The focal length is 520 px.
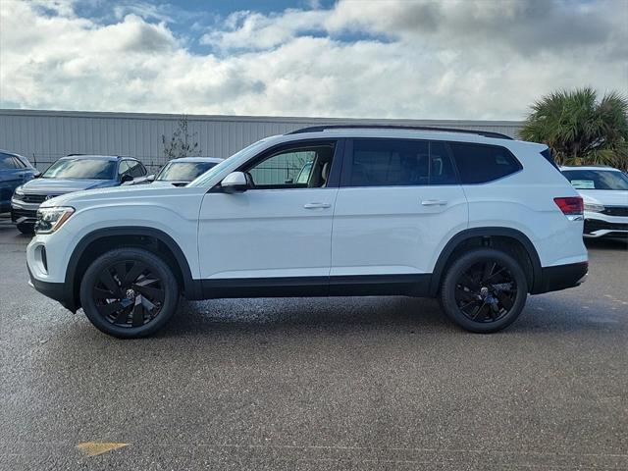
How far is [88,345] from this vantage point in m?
4.47

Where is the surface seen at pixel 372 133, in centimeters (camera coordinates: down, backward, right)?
(-94, -488, 54)

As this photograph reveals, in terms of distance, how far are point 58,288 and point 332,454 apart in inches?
113

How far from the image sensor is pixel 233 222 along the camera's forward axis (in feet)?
14.9

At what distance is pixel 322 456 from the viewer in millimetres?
2838

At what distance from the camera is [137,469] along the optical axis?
8.86ft

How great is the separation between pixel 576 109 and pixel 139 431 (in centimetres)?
1738

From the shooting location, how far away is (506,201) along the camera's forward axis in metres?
4.84

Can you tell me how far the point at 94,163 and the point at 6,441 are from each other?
9.85 m

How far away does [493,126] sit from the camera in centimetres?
2186

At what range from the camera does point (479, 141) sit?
5020 millimetres

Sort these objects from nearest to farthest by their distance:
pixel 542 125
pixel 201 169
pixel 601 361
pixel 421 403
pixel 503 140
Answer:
pixel 421 403 < pixel 601 361 < pixel 503 140 < pixel 201 169 < pixel 542 125

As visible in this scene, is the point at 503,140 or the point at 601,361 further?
the point at 503,140

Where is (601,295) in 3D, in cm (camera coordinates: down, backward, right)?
(75, -652, 358)

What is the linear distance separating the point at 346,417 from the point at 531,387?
56.4 inches

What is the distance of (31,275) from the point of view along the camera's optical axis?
4660 millimetres

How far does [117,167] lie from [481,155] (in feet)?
30.0

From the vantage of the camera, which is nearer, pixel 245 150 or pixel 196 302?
pixel 245 150

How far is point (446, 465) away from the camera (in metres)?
2.77

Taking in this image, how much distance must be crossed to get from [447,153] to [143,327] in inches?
125

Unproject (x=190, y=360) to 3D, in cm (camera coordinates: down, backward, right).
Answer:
(100, -418, -98)

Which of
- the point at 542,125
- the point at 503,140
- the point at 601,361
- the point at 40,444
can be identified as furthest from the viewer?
the point at 542,125
